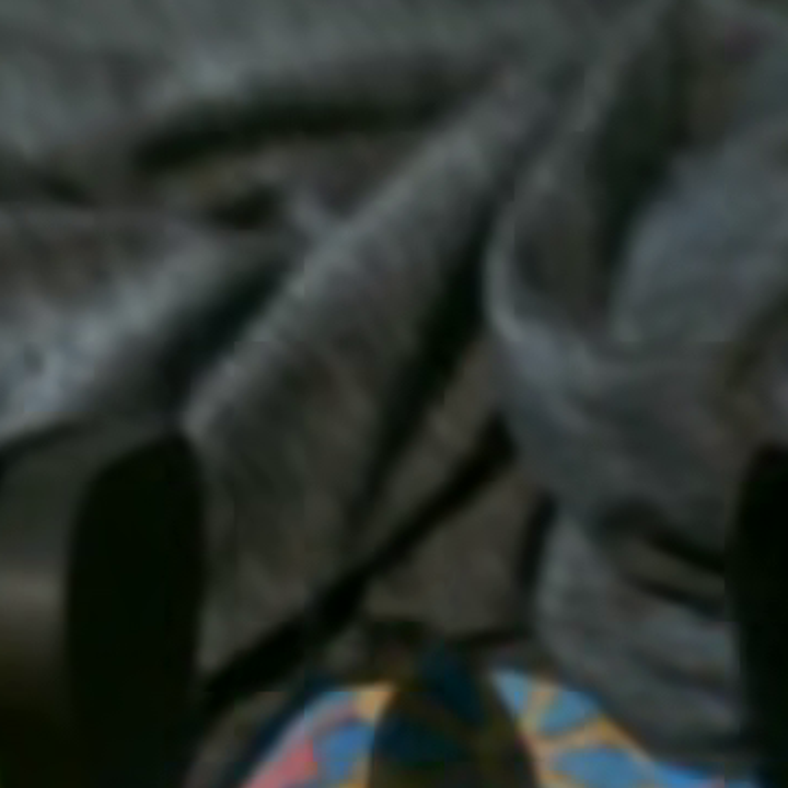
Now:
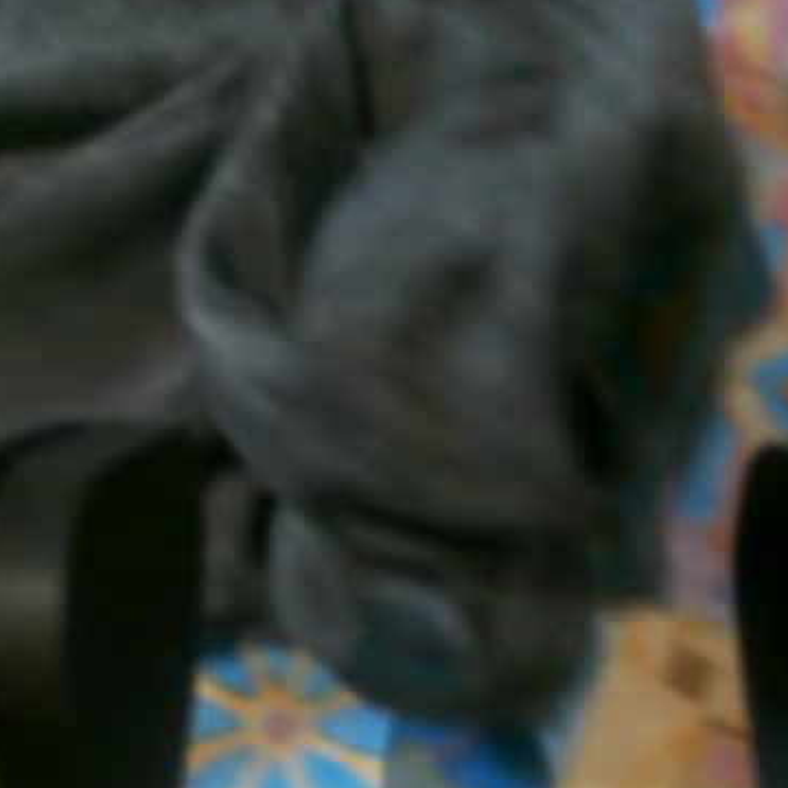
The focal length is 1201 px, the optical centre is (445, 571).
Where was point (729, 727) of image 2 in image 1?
out of view
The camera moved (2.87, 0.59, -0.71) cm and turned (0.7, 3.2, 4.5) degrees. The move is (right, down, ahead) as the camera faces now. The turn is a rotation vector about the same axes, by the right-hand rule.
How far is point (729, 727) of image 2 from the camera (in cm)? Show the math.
Same point in image 1: out of view, so can't triangulate
Estimated depth: about 19.3 cm
